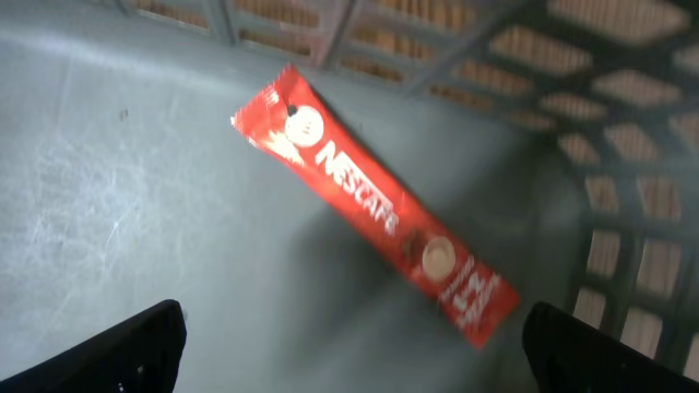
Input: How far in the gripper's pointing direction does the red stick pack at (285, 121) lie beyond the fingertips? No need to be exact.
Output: 0.07m.
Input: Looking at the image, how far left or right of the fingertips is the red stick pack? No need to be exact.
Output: Left 0.03m.
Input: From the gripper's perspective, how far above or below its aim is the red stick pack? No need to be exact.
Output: Up 0.04m.
